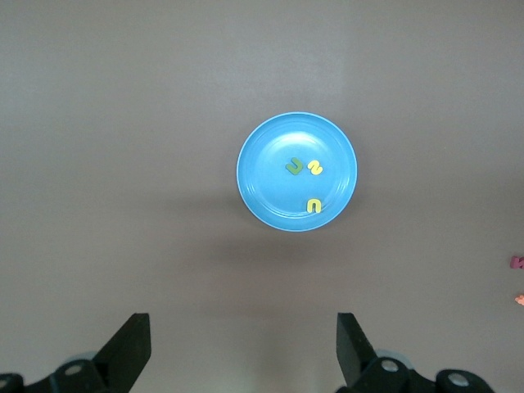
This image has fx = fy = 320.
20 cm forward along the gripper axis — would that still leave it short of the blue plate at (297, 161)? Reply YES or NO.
YES
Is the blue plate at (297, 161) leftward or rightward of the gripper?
right
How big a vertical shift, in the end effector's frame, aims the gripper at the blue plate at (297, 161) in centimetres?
9.4 up
